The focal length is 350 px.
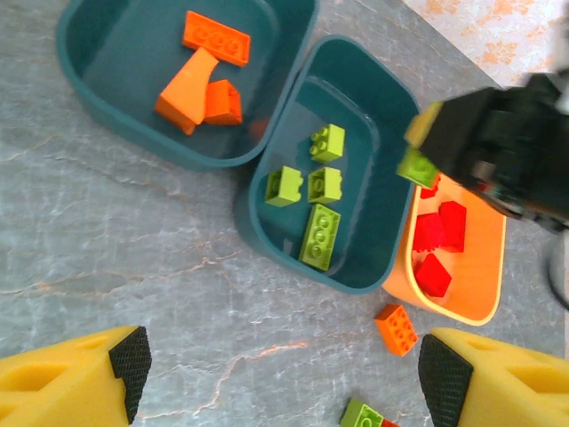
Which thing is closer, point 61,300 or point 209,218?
point 61,300

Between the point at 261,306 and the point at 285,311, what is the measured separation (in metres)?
0.027

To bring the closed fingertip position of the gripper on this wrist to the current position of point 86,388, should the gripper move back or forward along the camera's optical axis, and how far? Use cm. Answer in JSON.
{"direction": "back", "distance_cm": 2.8}

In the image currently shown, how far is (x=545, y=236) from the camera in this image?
625 millimetres

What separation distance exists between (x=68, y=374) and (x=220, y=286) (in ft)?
0.848

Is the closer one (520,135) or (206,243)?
(520,135)

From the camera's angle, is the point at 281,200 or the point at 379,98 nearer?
the point at 281,200

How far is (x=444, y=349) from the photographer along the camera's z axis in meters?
0.081

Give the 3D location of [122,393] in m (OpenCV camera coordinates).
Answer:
(-0.036, 0.041, 0.079)

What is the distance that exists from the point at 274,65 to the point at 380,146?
16.5 centimetres

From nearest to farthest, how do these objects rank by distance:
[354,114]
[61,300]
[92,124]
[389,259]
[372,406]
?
[61,300] < [92,124] < [389,259] < [372,406] < [354,114]

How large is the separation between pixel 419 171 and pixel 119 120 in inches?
8.91

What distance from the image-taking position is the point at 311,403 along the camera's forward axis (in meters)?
0.347

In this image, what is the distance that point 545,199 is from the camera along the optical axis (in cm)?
18.7

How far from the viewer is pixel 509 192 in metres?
0.194

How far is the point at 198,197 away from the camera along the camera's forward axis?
322 mm

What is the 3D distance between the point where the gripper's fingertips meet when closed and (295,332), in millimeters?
270

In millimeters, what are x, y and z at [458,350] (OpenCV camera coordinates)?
(39, 30, 76)

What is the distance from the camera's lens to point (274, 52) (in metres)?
0.378

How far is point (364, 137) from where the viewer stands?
43.3 cm

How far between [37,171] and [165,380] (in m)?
0.193

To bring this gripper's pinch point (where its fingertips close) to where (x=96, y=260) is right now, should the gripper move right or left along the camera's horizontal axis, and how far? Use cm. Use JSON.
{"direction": "left", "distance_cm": 14.6}

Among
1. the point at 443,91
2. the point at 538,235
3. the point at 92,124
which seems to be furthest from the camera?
the point at 538,235

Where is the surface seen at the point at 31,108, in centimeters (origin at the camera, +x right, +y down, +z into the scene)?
(-19.2, -8.1, 26.8)

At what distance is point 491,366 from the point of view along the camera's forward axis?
0.222 ft

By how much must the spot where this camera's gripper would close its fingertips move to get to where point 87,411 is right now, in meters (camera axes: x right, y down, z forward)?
(-0.038, 0.003, -0.028)

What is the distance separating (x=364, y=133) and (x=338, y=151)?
85 millimetres
